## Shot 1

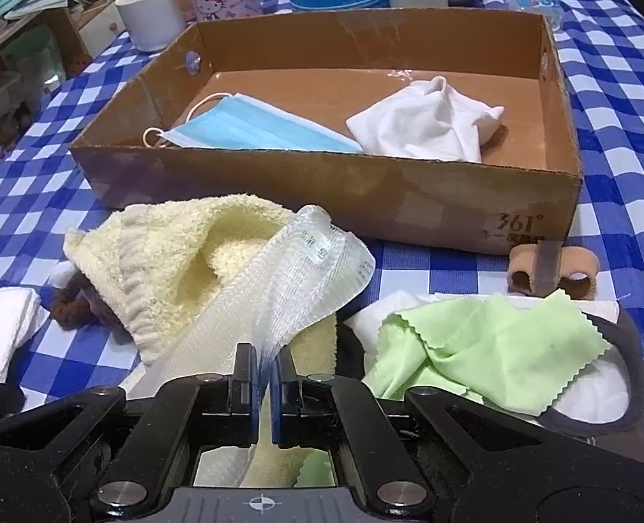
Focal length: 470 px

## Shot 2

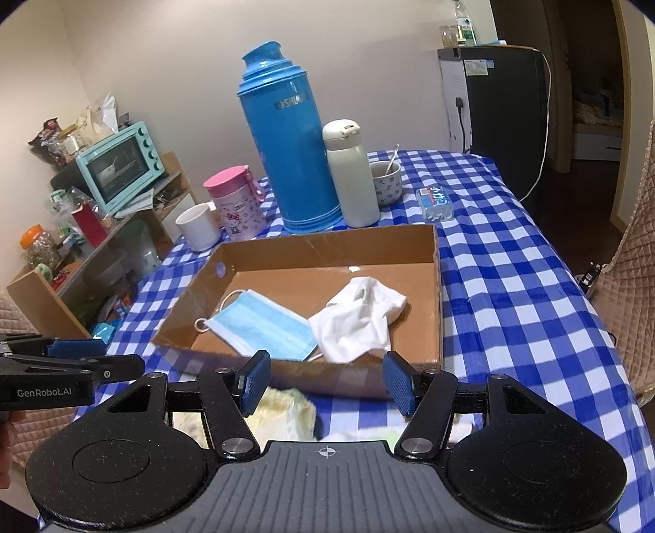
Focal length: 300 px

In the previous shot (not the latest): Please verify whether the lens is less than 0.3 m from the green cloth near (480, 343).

yes

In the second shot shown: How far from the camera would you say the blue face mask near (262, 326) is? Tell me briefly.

0.400 m.

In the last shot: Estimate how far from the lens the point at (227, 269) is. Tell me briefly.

Estimated at 0.496 m.

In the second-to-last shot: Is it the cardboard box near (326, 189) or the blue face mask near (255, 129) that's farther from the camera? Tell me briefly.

My answer is the blue face mask.

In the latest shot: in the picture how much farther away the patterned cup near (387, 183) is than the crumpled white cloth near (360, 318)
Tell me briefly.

0.207 m behind.

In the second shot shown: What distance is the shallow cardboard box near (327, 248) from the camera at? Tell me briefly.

Somewhere near 0.438 m.

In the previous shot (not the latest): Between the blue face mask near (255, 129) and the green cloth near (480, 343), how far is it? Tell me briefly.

That's roughly 0.262 m.

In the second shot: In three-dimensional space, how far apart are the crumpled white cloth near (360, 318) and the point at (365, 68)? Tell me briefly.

About 1.051 m, straight-line.

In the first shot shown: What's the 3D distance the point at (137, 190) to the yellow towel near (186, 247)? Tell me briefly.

Around 0.118 m.

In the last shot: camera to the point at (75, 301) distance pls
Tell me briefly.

Its depth is about 0.910 m.

